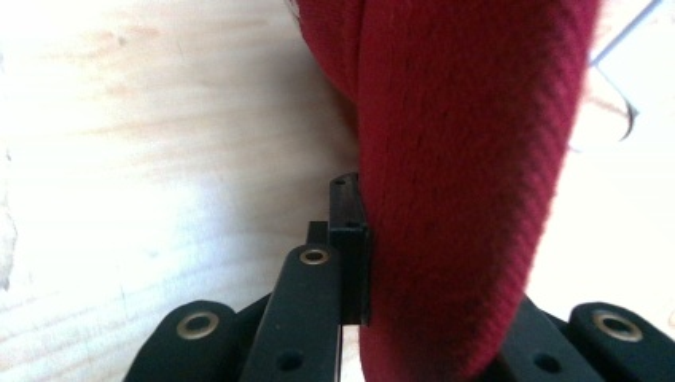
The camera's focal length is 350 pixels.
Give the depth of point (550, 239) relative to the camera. Roughly 20.0 centimeters.
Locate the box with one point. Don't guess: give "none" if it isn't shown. none
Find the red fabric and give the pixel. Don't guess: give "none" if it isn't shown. (460, 183)
